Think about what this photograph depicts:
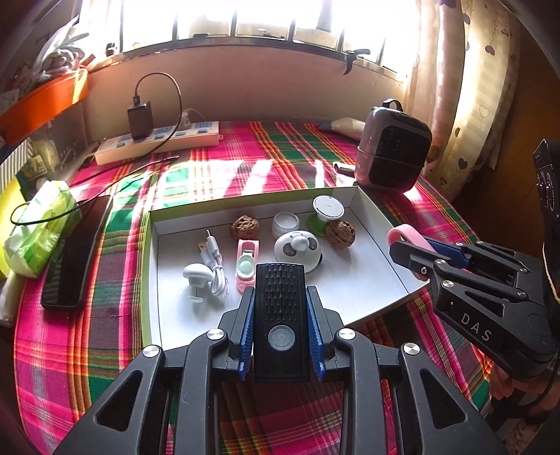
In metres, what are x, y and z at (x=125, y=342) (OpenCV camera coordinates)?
(-0.126, 0.086, 0.128)

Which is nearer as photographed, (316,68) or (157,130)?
(157,130)

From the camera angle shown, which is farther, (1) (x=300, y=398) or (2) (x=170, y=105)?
(2) (x=170, y=105)

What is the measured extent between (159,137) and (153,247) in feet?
0.82

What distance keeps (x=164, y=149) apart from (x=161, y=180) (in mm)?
98

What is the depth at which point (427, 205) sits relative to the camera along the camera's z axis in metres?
0.33

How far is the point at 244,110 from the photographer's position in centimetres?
46.2

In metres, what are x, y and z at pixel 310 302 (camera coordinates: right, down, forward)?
(0.015, 0.032, 0.102)

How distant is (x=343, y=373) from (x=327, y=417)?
0.322ft

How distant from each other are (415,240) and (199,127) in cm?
38.6

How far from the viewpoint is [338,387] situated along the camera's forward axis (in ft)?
0.43

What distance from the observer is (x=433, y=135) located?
37.3 cm

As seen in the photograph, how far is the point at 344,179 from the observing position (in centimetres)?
32.3

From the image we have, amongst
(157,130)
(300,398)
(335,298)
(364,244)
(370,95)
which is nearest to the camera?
(300,398)

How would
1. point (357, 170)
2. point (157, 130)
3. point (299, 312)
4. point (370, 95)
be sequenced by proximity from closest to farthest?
point (299, 312)
point (357, 170)
point (157, 130)
point (370, 95)

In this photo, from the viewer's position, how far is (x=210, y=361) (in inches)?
2.49

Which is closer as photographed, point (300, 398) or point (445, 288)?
point (445, 288)

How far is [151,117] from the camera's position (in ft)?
1.03

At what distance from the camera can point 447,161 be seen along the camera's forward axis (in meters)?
0.66

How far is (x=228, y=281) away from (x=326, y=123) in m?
0.46

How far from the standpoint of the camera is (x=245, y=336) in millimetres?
80

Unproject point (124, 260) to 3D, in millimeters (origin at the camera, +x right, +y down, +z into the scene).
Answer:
(-158, 23, 177)

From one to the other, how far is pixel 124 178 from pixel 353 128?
47.8cm
